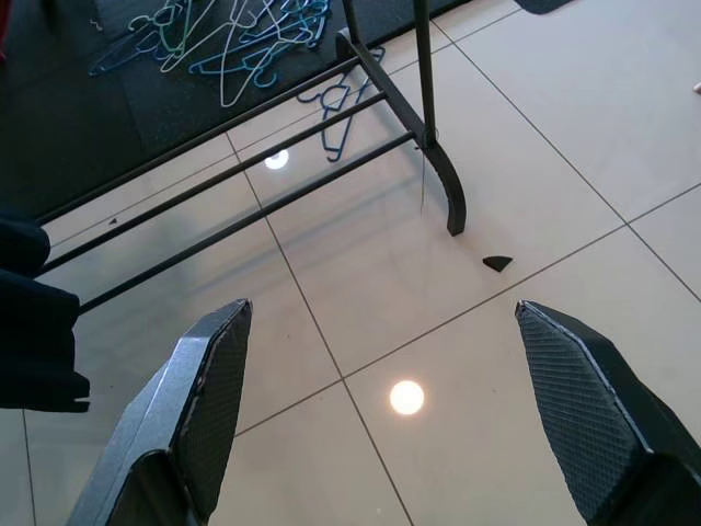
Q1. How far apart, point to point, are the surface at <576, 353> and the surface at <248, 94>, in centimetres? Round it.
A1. 108 centimetres or so.

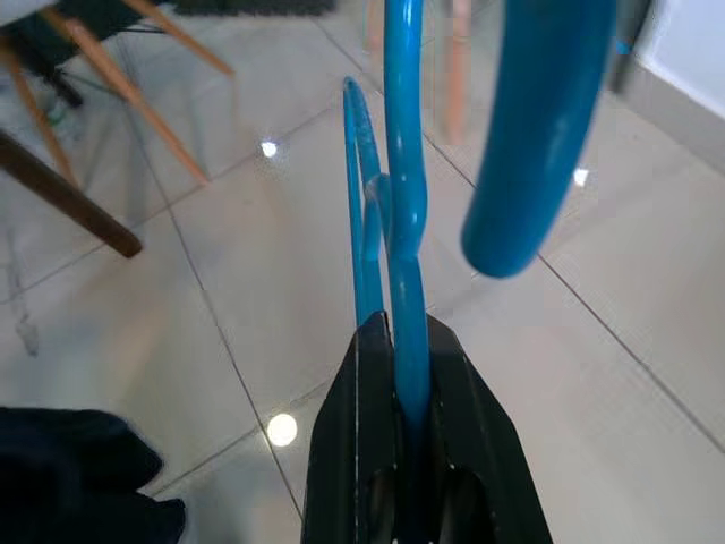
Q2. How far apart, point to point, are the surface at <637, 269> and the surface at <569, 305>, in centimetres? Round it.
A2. 15 centimetres or so.

